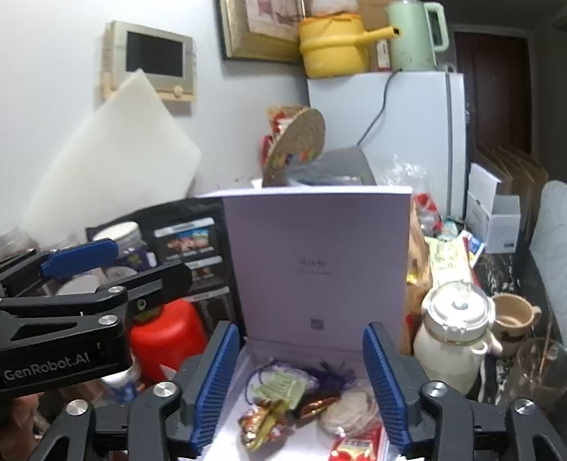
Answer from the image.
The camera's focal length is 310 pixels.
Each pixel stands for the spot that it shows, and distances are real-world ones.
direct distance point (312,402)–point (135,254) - 11.1 inches
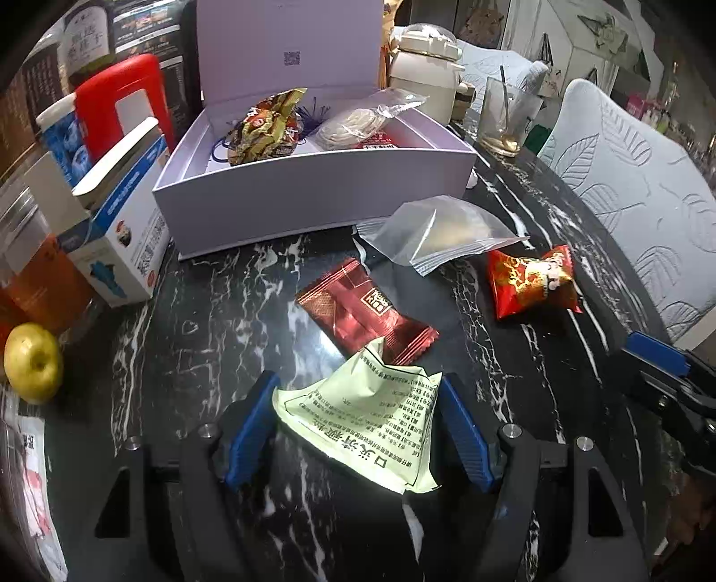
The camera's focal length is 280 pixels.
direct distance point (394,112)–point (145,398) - 12.2 inches
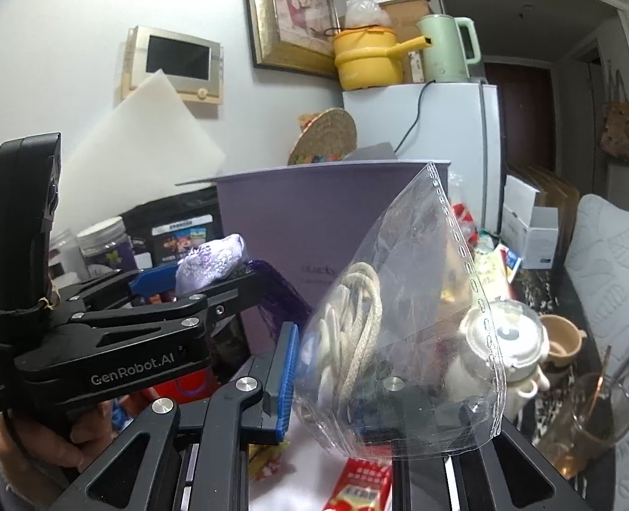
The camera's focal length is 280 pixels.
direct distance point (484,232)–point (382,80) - 21.6 inches
